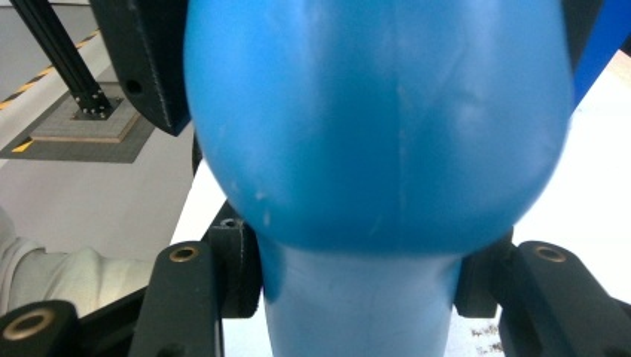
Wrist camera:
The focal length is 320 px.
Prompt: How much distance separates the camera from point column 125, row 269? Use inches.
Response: Around 14.9 in

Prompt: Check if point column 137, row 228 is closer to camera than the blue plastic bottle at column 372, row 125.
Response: No

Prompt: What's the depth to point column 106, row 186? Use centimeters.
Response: Around 121.3 cm

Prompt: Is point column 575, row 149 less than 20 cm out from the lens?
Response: No

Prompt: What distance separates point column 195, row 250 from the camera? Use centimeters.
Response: Around 7.3 cm

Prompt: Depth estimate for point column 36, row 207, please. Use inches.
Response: Around 45.2 in

